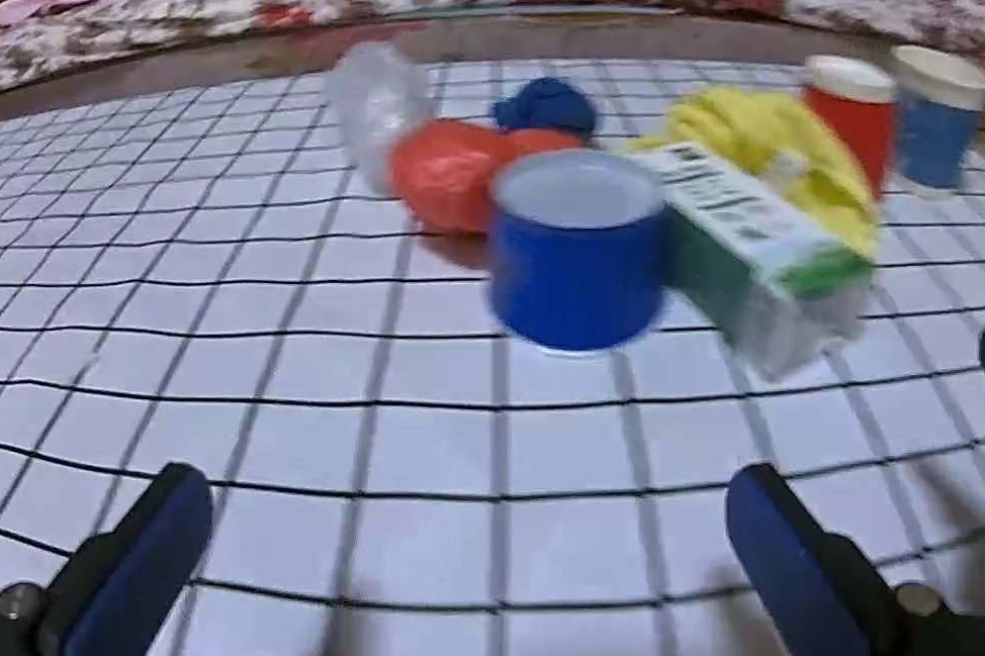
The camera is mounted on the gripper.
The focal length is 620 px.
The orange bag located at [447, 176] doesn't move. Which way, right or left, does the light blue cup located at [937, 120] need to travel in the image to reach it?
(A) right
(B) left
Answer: B
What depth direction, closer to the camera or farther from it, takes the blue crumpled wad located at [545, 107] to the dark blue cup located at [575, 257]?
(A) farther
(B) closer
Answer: B
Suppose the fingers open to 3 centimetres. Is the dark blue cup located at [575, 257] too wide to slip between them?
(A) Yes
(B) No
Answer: A
